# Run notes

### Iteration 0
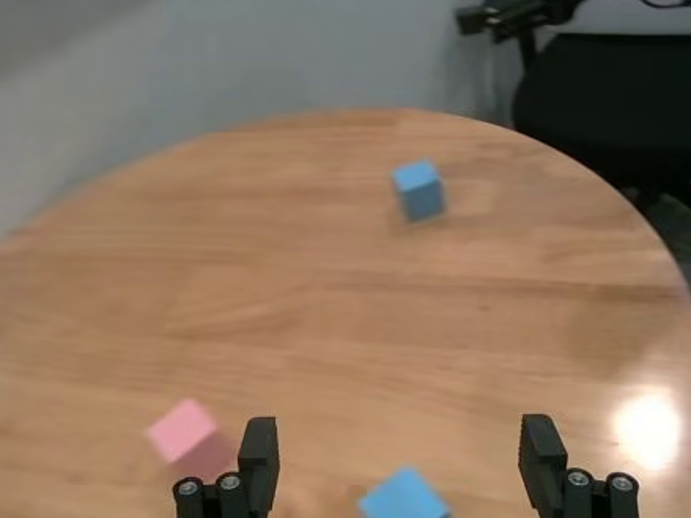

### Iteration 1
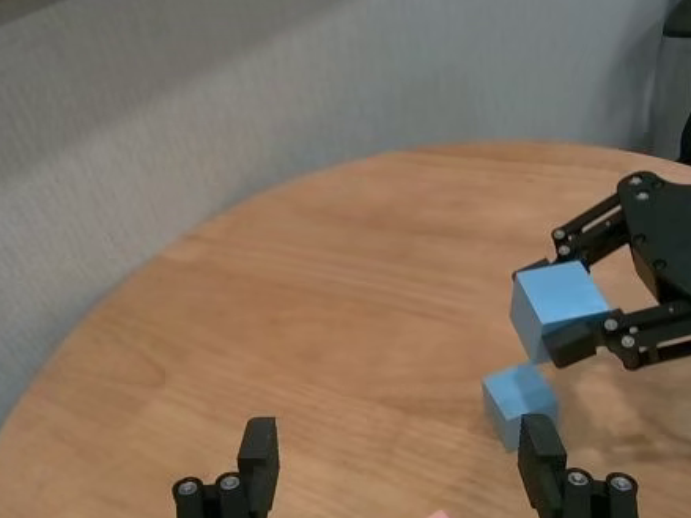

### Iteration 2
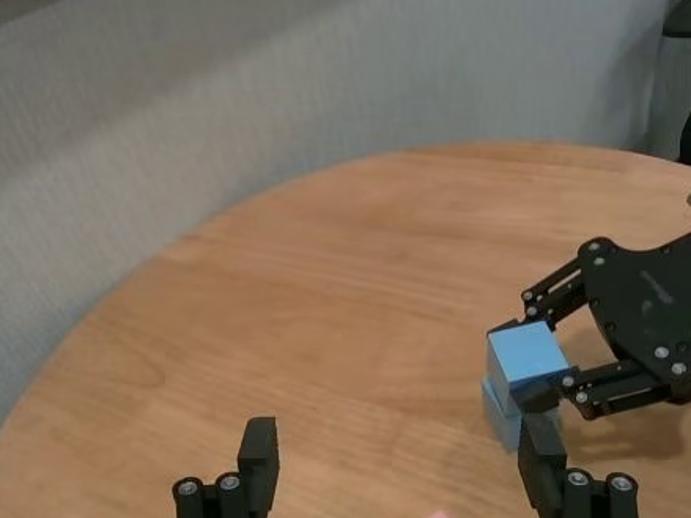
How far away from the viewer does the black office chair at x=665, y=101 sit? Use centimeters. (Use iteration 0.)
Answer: 107.9 centimeters.
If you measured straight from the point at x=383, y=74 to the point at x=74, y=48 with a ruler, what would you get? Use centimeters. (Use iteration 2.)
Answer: 33.9 centimeters.
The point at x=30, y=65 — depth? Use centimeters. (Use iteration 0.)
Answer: 57.7 centimeters.
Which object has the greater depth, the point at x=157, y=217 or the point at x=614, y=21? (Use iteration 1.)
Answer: The point at x=614, y=21.
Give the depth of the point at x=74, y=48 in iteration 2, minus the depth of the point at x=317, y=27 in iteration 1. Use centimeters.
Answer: -15.3 centimeters.
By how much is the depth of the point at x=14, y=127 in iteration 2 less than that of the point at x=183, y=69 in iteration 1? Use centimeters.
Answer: 7.7 centimeters.
